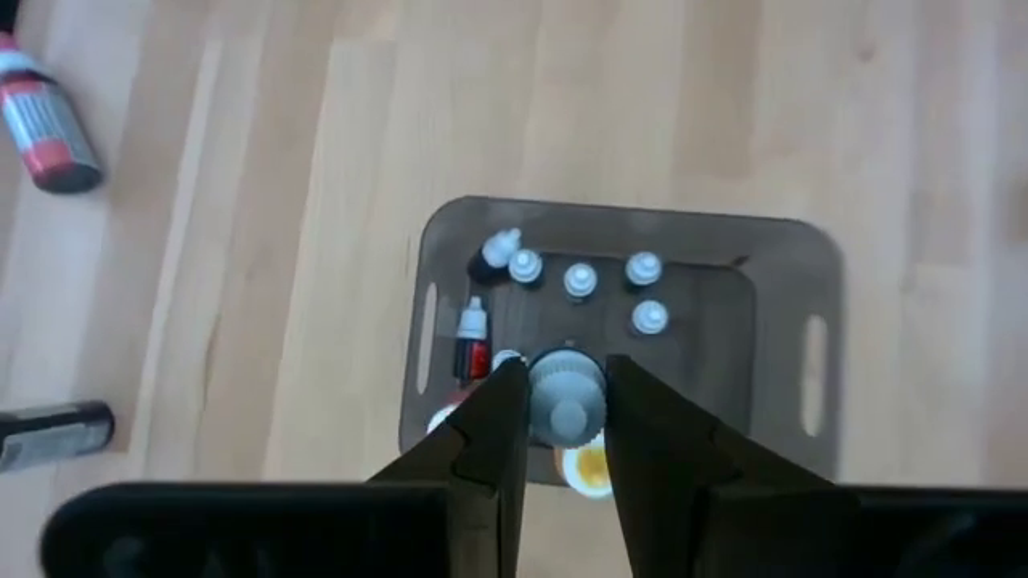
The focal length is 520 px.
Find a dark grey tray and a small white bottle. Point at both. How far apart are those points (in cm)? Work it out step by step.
Dark grey tray: pixel (750, 281), depth ≈ 31.8 cm
Small white bottle: pixel (580, 275), depth ≈ 27.9 cm
Gap in the image plane ≈ 10.9 cm
Depth gap = 31.8 - 27.9 = 3.9 cm
Straight-line distance = √(gap in the image plane² + depth gap²) = √(10.9² + 3.9²) = 11.6 cm
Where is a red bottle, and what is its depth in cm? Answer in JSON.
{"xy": [44, 127], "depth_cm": 33.3}
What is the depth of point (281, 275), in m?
0.342
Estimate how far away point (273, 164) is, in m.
0.351
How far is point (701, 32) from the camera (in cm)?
34.0
